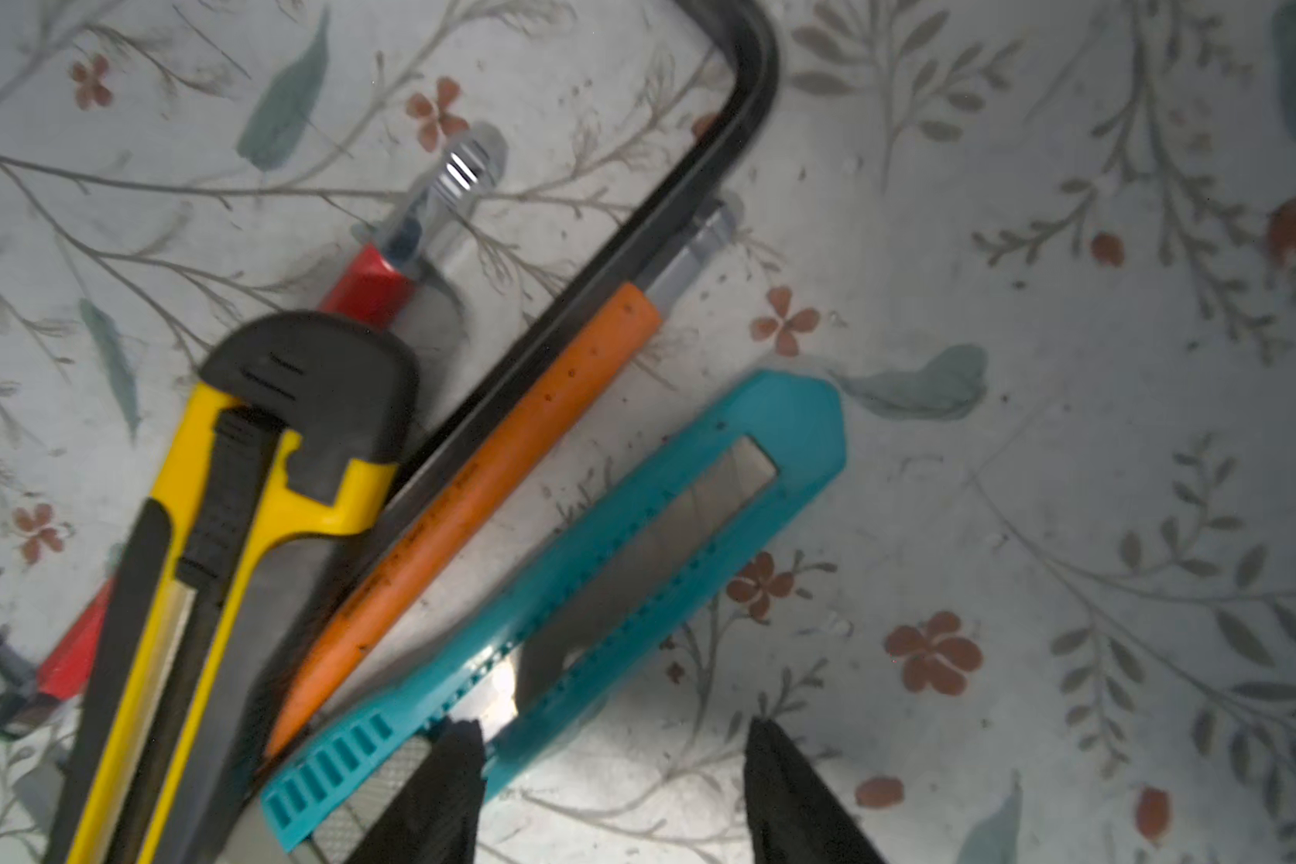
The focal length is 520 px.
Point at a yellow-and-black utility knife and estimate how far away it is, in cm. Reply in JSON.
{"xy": [278, 469], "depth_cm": 9.3}
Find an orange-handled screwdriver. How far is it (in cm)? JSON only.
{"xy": [624, 324], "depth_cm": 9.8}
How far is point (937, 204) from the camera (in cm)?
9.8
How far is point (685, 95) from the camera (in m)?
0.103
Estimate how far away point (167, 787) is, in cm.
10.1
